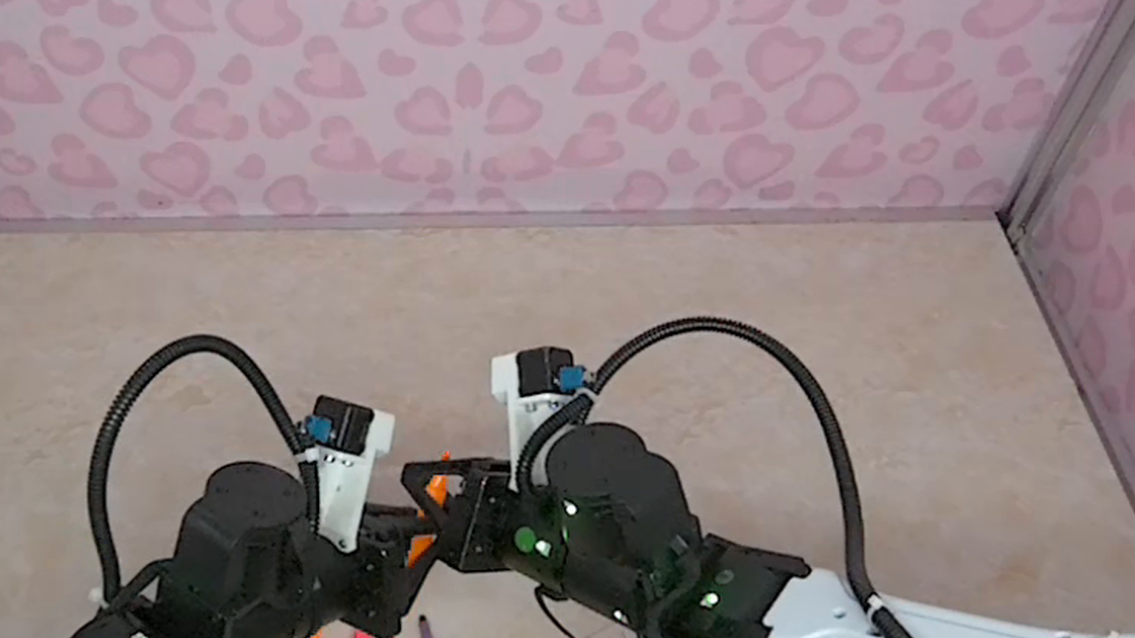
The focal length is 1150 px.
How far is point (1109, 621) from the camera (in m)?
0.946
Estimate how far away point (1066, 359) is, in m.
1.165
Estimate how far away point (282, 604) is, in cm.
66.5
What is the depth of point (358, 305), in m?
1.169
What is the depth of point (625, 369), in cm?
72.9
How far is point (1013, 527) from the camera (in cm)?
100.4
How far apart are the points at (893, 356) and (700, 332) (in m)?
0.485
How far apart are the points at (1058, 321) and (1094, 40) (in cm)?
29.0
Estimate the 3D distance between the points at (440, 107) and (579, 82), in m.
0.140
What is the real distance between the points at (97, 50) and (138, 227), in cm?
21.7
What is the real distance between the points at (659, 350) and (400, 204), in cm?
57.1
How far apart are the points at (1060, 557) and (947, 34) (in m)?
0.490
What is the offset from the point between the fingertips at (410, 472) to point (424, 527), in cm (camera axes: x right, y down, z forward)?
0.9, 3.3, -3.5
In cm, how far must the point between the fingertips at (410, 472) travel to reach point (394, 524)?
7.7
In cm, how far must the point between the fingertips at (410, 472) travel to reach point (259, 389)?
16.0
